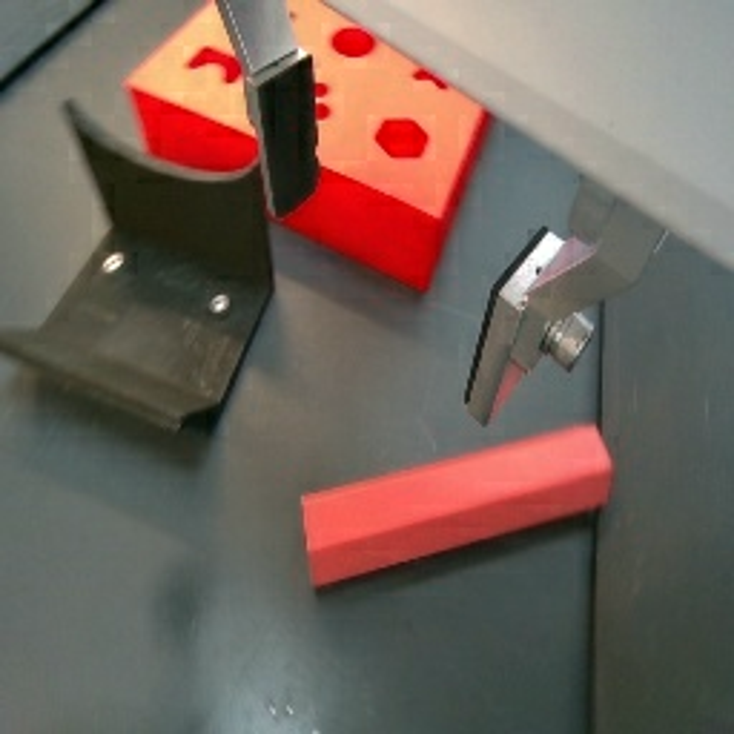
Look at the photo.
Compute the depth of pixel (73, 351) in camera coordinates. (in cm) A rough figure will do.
Roughly 25 cm.
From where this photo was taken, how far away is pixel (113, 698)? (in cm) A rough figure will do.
Roughly 19 cm from the viewpoint.
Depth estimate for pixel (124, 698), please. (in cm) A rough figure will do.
Roughly 19 cm.
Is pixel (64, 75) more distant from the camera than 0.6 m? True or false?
false
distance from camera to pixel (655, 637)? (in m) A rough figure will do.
About 0.18 m from the camera.
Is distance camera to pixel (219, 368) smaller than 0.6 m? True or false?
true
